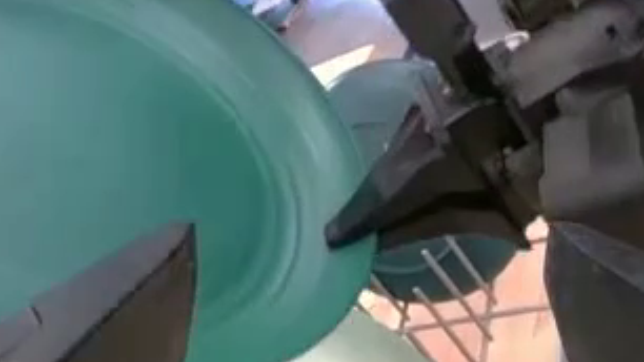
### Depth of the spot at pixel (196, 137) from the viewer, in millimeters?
290 millimeters.

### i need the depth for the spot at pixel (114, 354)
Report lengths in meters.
0.075 meters.

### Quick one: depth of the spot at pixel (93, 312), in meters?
0.074 meters.

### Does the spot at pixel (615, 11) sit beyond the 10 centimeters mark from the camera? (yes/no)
Yes.

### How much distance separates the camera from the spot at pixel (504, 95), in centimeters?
25.4 centimeters.

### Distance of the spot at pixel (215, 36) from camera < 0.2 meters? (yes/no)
No.

